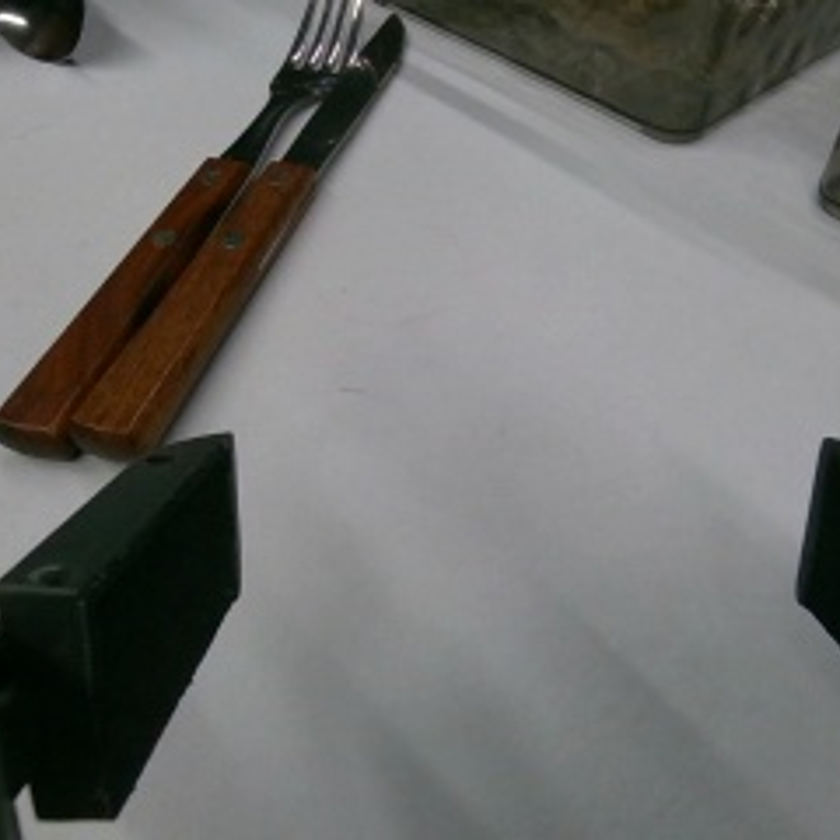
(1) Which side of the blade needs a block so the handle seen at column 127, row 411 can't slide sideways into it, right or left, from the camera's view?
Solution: Left
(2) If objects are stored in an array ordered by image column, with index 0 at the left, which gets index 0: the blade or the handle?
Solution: The handle
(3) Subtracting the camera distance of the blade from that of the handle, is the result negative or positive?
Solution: Negative
